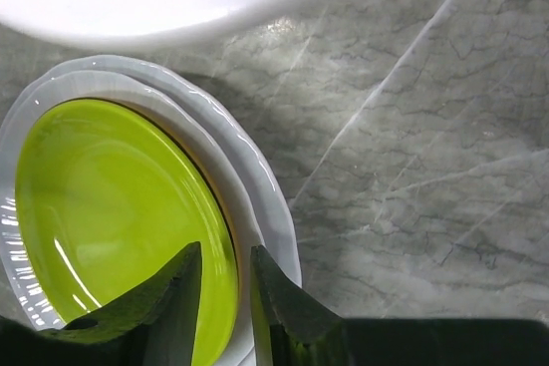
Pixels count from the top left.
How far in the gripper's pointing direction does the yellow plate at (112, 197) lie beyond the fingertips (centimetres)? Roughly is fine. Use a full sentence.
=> Looking down the gripper's axis, the fingertips are behind the yellow plate at (112, 197) by 5 centimetres.
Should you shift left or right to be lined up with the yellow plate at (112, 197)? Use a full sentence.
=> For alignment with the yellow plate at (112, 197), the direction of travel is left.
